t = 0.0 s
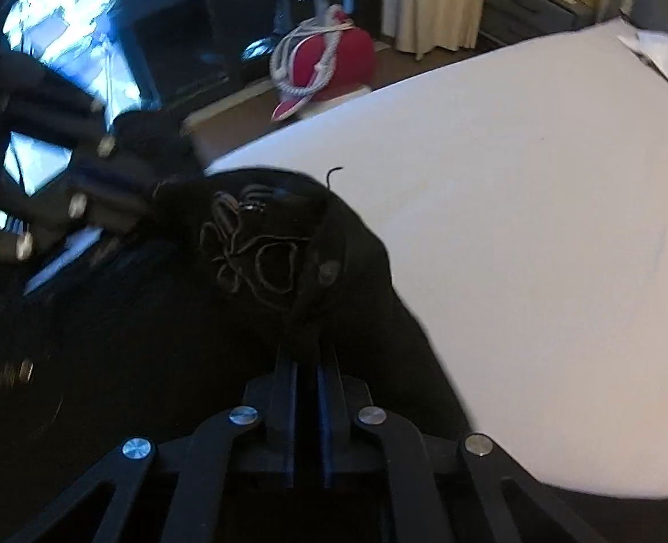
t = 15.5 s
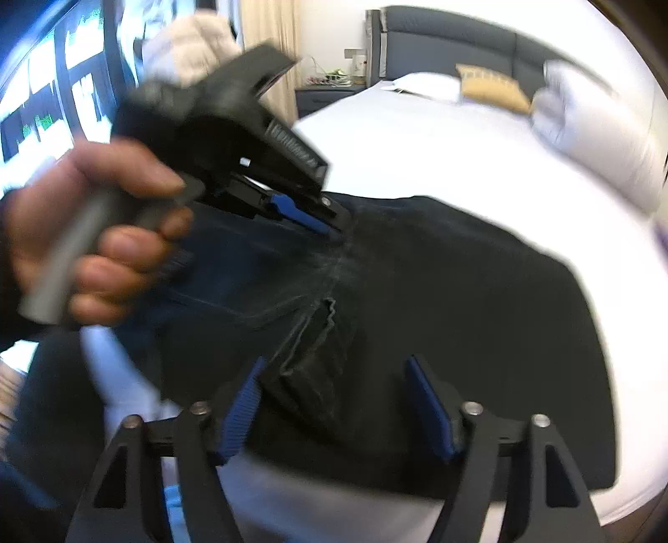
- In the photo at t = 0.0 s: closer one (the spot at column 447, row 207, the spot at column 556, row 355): The spot at column 556, row 355
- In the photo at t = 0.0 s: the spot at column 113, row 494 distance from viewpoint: 0.047m
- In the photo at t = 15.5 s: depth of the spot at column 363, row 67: 1.266m
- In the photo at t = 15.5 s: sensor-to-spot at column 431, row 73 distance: 1.021m
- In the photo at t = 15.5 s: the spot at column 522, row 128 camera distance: 0.744m
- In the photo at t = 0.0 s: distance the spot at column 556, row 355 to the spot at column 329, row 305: 0.206m
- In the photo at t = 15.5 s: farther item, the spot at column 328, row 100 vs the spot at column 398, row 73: The spot at column 328, row 100
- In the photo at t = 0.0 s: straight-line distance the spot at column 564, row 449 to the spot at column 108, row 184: 0.327m
